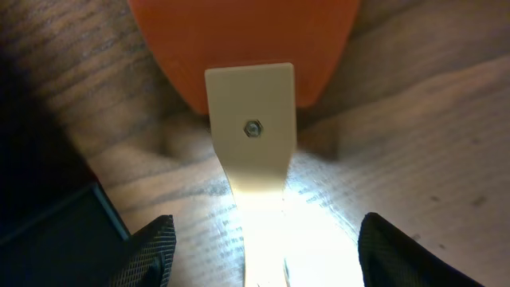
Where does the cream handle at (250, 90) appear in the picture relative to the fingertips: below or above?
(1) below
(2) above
(2) above
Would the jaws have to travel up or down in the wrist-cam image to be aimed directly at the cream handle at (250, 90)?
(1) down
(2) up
(2) up
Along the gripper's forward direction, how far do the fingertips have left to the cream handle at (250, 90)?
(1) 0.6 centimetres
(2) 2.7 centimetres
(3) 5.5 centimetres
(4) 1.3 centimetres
(2) 2.7 centimetres
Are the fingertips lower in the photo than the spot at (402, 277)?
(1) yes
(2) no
(2) no
